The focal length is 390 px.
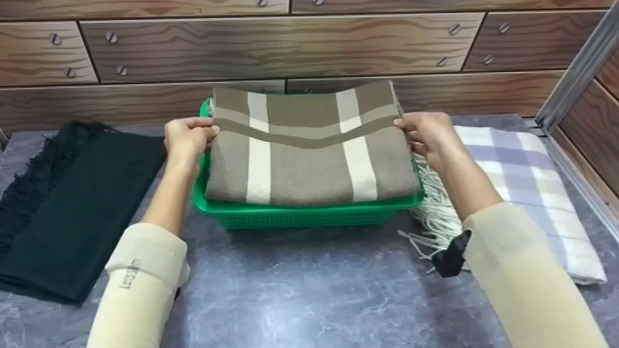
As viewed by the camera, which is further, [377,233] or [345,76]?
[345,76]

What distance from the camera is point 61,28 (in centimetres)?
61.5

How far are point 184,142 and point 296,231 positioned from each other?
0.267m

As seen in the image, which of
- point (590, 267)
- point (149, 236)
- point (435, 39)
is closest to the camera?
point (149, 236)

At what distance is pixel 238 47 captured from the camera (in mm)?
702

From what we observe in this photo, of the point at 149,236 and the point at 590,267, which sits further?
the point at 590,267

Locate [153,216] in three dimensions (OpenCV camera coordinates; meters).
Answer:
(-0.165, 0.045, 0.394)

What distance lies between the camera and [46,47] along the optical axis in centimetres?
63.0

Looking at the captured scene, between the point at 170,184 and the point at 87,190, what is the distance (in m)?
0.318

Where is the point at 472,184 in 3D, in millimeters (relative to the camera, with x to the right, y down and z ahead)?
(187, 13, 469)

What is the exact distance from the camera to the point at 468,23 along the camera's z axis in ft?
2.418

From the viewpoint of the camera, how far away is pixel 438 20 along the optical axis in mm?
721

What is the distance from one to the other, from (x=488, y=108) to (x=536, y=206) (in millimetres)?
304

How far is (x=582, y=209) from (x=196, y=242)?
0.694 m

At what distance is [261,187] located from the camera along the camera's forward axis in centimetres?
53.0

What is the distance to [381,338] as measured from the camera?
1.799 ft

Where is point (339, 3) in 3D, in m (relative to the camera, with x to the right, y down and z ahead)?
(0.048, -0.287, 0.664)

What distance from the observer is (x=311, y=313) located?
56.1cm

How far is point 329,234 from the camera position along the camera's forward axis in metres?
0.653

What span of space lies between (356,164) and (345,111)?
11.0 cm

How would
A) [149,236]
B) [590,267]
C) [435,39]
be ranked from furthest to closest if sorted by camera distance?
[435,39], [590,267], [149,236]

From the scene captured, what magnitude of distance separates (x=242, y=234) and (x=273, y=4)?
38.7 centimetres
